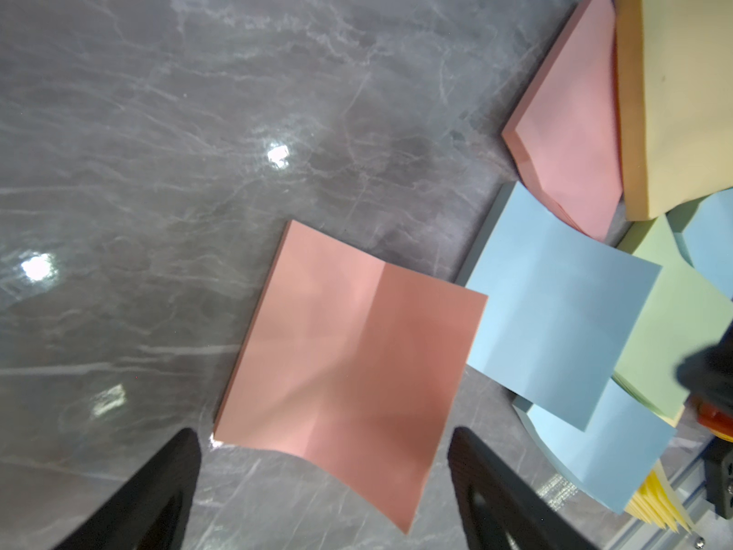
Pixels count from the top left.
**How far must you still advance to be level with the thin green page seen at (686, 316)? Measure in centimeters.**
8.3 centimeters

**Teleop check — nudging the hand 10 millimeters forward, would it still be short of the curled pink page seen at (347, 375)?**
yes

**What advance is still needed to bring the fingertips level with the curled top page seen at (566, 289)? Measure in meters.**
0.061 meters

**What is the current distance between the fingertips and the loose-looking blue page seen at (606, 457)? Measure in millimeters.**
169 millimeters

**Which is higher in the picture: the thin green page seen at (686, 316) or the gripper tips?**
the thin green page seen at (686, 316)

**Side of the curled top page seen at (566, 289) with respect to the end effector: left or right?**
right

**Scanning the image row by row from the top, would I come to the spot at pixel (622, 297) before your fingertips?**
yes

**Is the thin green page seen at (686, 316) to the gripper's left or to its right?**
right

